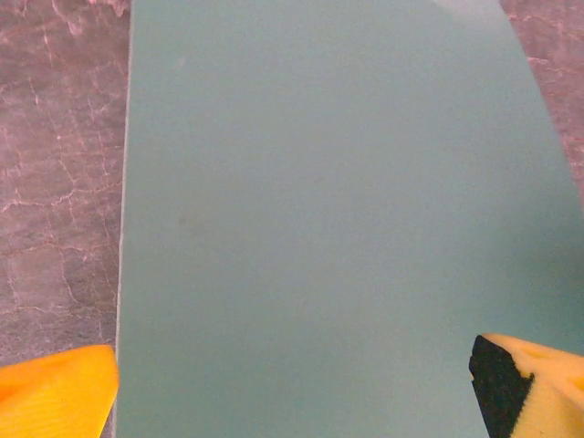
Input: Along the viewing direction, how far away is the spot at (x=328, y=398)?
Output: The depth is 227 millimetres.
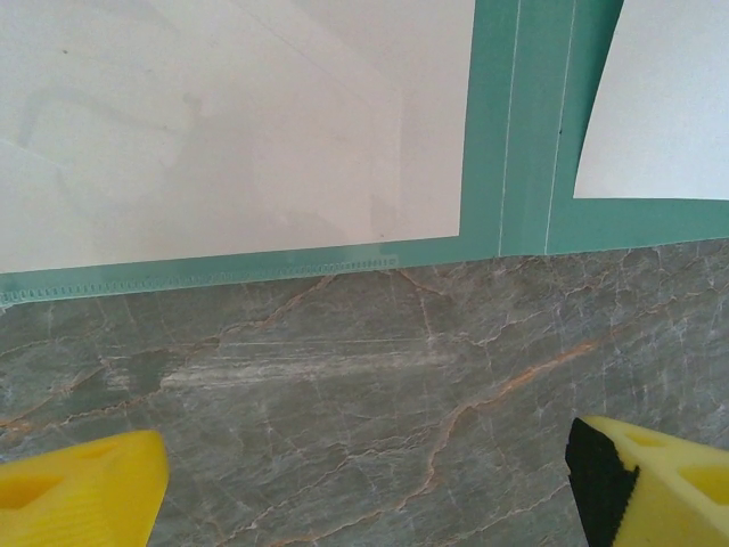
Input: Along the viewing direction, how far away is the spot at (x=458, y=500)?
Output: The depth is 221 millimetres.
